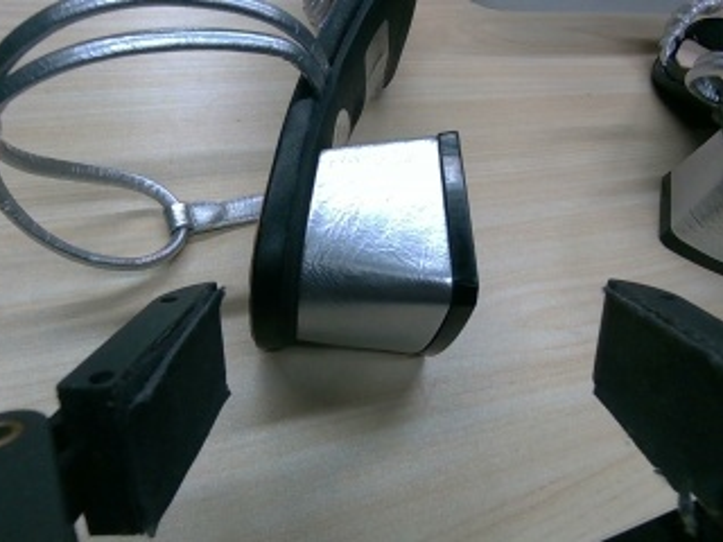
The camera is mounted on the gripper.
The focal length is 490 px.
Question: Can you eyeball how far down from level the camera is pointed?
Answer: Approx. 53°

